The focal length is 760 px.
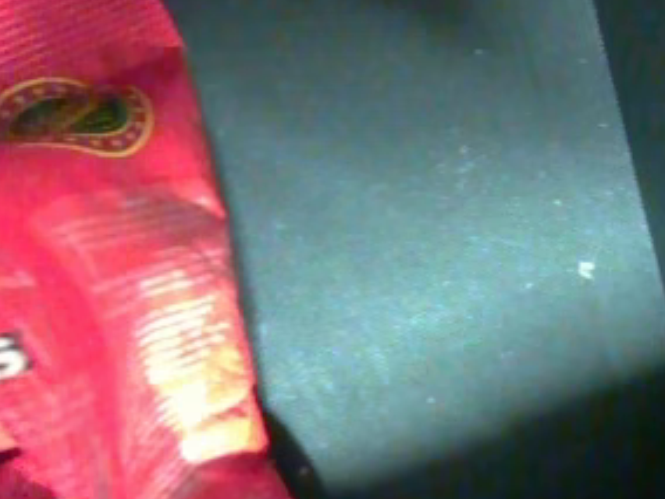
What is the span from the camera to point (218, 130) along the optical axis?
17.0cm

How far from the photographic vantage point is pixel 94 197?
0.139 metres

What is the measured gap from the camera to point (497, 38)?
0.173m

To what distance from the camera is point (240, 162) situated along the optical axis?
17.1 cm

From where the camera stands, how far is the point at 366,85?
0.564 ft

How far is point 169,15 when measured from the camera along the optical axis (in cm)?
16.7

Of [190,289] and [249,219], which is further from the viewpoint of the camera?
[249,219]

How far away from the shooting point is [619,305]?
0.600ft

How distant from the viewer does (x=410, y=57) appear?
0.564ft

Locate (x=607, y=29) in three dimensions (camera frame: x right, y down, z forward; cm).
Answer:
(6.3, -5.1, 16.9)

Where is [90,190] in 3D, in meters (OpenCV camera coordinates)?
(-0.041, -0.010, 0.139)

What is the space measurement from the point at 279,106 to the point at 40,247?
6.2cm

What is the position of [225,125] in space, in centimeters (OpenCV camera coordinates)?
(-2.2, -2.7, 17.0)

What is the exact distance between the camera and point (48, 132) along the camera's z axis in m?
0.141

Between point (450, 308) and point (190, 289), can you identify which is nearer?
point (190, 289)

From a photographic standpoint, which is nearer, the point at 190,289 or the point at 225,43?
the point at 190,289

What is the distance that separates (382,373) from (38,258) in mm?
82

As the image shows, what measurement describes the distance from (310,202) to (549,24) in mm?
69

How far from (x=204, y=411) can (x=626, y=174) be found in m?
0.112

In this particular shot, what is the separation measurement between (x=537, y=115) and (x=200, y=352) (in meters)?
0.093

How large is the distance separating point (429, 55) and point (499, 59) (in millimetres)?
17
